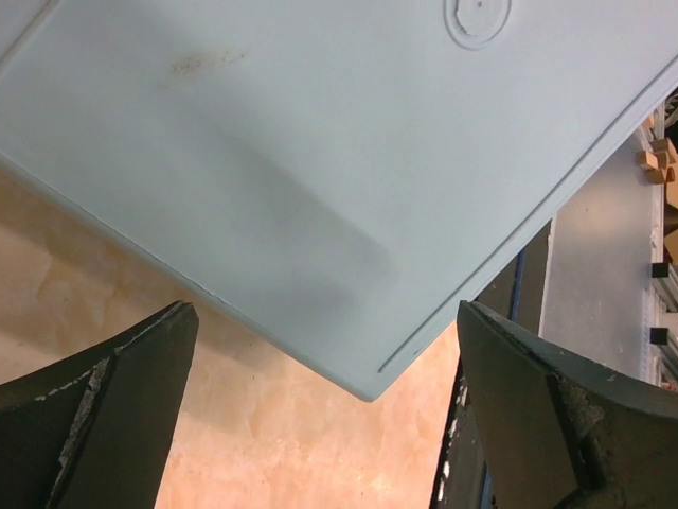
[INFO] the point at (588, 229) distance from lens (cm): 62.7
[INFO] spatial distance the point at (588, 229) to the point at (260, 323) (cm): 59.3
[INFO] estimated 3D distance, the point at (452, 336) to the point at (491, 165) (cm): 24.1
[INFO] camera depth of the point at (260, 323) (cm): 16.5
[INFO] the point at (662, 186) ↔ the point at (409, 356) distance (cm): 100.3
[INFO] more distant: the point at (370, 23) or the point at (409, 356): point at (409, 356)
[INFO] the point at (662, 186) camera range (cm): 96.0
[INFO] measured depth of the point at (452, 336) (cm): 39.0
